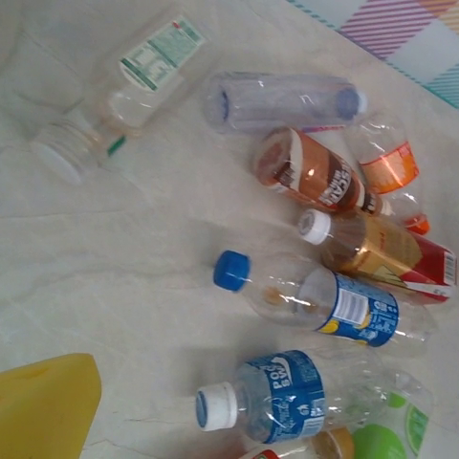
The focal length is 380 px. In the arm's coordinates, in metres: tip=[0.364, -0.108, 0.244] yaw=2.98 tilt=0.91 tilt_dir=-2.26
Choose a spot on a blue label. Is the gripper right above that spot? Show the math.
Blue label: pixel (294, 378)
Where the gripper would land: (116, 355)
Offset right in the image ~ 0.116 m
Offset up in the image ~ -0.017 m
Image right, in the arm's axes = (cos(yaw), sin(yaw)) = (cos(2.98), sin(2.98)) = (-0.987, 0.161)
Image up, in the arm's axes = (-sin(yaw), cos(yaw)) = (-0.161, -0.987)
Move = offset right * image right + offset up * image up = 0.116 * (-0.987, 0.161) + (-0.017) * (-0.161, -0.987) = (-0.112, 0.035) m
Goal = tip + move = (0.364, -0.108) + (-0.112, 0.035) = (0.252, -0.073) m
Length of the move = sqrt((-0.112)**2 + 0.035**2) = 0.117 m
Lined up (within 0.02 m)? 0.117 >= 0.02, so no
